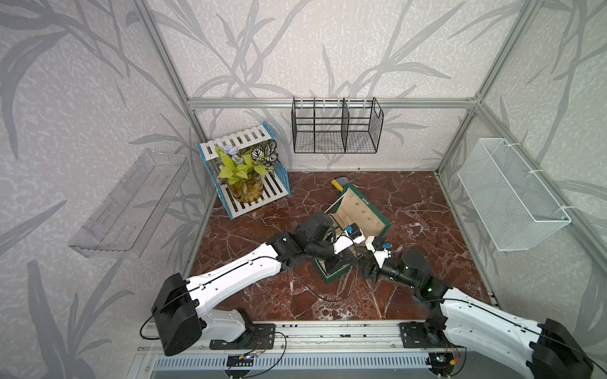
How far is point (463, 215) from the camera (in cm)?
109.6
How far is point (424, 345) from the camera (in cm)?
72.8
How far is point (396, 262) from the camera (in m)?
0.681
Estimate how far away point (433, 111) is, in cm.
102.4
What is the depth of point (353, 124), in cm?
107.2
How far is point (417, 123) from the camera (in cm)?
106.6
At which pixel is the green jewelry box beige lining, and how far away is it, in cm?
(356, 218), 90.1 cm
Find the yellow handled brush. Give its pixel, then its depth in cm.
(339, 183), 115.4 cm
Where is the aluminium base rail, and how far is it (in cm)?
(348, 350), 73.5 cm
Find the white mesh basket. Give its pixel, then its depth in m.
(517, 210), 0.645 m
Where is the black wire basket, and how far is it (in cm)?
(319, 126), 107.5 cm
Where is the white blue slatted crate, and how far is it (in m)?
(245, 170), 0.893 m
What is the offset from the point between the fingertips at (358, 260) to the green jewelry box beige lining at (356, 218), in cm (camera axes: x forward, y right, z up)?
20.7, 2.8, 10.1
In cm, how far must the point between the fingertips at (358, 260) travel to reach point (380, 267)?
6.7
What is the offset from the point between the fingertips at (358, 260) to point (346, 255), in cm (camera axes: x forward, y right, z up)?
-6.9, -4.3, 3.4
